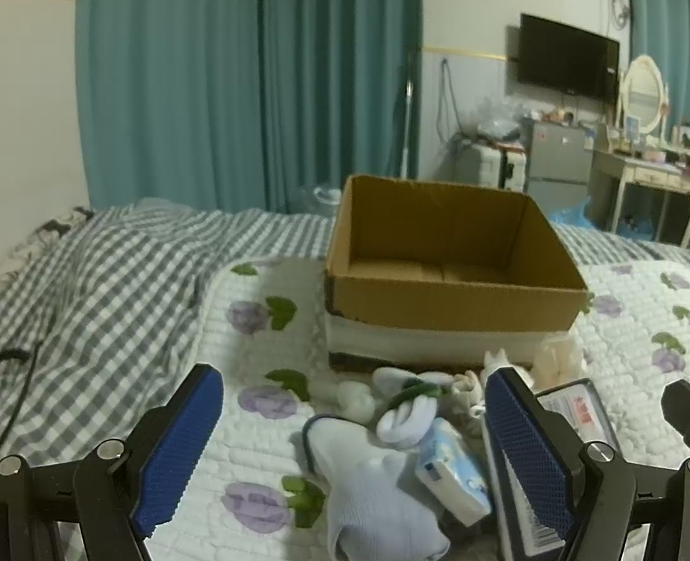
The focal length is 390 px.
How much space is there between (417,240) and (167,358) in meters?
0.308

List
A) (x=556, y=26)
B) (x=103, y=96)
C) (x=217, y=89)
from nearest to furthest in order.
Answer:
(x=103, y=96), (x=217, y=89), (x=556, y=26)

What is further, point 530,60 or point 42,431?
point 530,60

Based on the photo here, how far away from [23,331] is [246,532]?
385 millimetres

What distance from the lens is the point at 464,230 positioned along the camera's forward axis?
448 millimetres

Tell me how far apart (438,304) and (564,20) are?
2.436 m

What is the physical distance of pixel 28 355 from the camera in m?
0.322

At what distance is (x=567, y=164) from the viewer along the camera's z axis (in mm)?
1732

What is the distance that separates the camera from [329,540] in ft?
0.598

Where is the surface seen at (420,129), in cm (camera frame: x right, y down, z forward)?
(43.2, -86.6, 209.3)

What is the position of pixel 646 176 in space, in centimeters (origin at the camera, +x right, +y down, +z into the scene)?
(169.6, -57.0, 165.7)

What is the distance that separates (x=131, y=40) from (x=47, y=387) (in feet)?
3.216

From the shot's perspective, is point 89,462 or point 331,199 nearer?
point 89,462

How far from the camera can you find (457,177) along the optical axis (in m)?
2.078

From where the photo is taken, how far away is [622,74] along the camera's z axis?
1.742 meters

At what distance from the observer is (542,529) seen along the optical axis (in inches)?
6.36

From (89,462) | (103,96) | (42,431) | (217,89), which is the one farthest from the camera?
(217,89)

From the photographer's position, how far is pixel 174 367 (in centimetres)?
31.0

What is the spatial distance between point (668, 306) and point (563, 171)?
165.1 cm

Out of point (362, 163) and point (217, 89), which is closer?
point (217, 89)

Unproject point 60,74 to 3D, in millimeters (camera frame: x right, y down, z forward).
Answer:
(-534, -377, 506)

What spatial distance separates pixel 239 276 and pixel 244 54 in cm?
171.1

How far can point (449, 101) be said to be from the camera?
2003 millimetres
